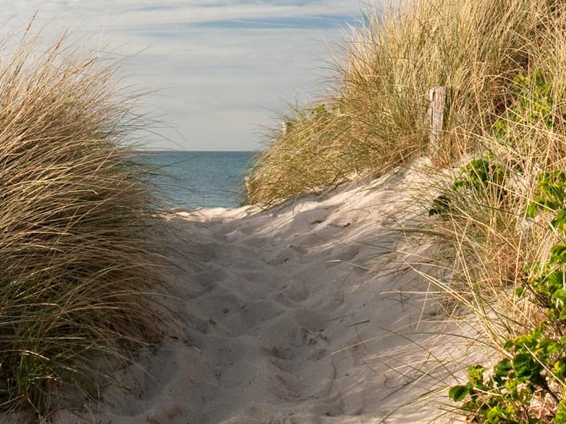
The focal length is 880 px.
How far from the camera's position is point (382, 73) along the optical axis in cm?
757

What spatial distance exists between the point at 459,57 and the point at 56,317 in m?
4.27

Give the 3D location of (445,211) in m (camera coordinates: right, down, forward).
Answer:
(0.90, 0.00, 4.92)

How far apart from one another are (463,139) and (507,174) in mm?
1782

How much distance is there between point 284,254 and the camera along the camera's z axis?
6.18m

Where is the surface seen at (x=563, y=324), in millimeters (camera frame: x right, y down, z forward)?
(903, 364, 2852)

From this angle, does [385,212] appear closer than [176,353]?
No

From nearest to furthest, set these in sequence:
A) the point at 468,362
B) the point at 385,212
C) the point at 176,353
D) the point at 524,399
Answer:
the point at 524,399, the point at 468,362, the point at 176,353, the point at 385,212

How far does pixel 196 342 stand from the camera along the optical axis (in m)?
4.65

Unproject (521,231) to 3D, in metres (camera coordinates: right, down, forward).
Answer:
(1.03, 0.08, 3.84)

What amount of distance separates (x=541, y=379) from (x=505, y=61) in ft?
16.1

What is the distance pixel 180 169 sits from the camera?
592 cm

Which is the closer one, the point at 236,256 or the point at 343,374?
the point at 343,374

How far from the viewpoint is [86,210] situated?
4.44 meters

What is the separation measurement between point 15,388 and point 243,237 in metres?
3.42

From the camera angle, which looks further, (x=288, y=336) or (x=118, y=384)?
(x=288, y=336)

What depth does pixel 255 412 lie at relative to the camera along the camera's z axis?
397 cm

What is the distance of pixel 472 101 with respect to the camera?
6762mm

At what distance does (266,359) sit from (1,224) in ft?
4.89

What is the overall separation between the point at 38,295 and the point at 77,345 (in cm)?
29

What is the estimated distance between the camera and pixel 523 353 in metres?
2.51

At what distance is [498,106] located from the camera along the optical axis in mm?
6848

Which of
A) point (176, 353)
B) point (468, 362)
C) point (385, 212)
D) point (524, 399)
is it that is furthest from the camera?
point (385, 212)
